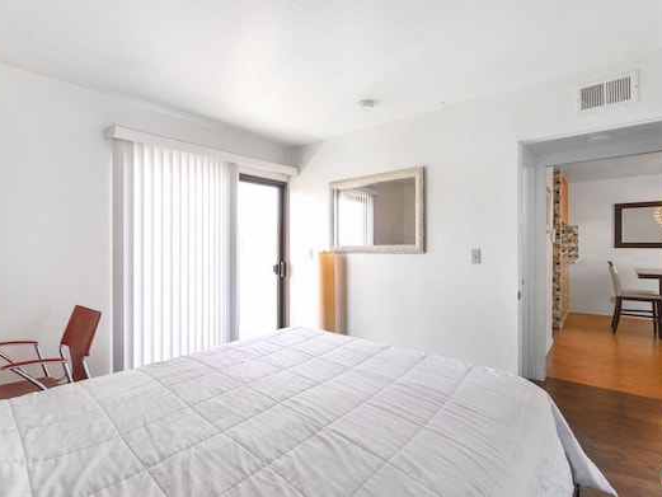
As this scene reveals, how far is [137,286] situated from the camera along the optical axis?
2652 mm

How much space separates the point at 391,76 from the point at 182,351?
2.88 metres

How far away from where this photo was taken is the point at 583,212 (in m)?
6.40

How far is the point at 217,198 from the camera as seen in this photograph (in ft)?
10.5

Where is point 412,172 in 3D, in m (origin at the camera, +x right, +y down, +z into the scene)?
(0.75, -0.71, 3.10)

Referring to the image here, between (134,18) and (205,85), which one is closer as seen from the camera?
(134,18)

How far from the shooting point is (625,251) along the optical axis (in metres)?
6.07

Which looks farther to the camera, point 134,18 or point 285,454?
point 134,18

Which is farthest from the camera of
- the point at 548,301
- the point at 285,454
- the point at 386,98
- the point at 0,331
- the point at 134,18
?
the point at 548,301

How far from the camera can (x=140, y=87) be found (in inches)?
93.7

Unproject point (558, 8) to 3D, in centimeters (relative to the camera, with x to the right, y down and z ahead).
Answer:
(115, -122, 173)

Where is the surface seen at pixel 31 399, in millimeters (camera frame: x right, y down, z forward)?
(-1214, 611, 1250)

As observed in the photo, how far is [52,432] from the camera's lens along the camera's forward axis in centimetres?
103

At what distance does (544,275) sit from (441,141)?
5.34ft

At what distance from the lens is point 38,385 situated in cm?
168

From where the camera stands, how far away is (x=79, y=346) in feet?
6.46

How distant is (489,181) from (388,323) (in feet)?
5.19

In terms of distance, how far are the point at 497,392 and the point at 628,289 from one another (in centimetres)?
647

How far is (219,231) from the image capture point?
322cm

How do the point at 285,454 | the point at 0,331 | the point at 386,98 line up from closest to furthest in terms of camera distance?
the point at 285,454 < the point at 0,331 < the point at 386,98

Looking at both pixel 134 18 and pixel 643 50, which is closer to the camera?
pixel 134 18

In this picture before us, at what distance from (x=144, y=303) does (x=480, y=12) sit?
3053 millimetres

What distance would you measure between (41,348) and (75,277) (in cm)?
53
